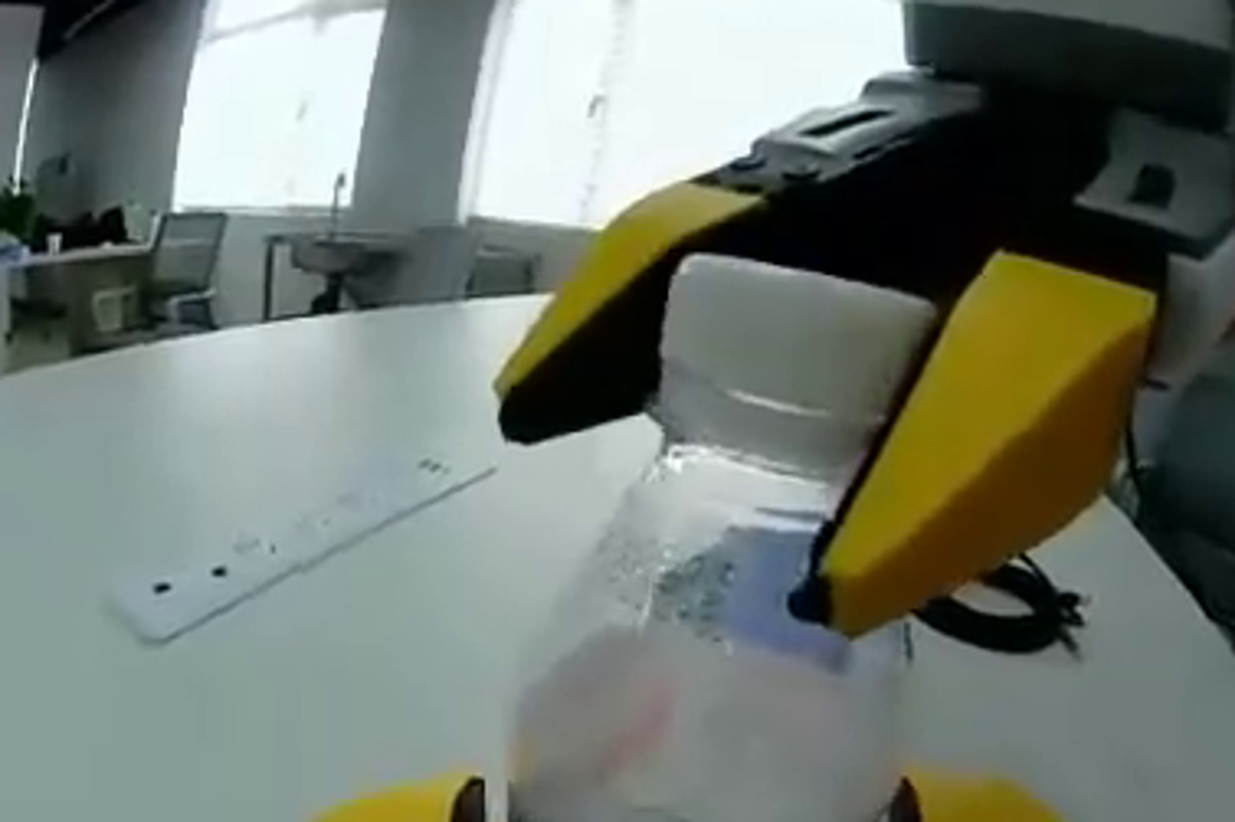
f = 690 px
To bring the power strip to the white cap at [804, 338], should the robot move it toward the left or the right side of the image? right
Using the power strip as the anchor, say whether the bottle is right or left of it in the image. right
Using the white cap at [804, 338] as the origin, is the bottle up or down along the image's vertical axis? down
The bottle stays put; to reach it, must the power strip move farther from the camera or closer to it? closer
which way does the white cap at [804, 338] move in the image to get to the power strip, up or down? down
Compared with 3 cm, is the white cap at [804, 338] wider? nope
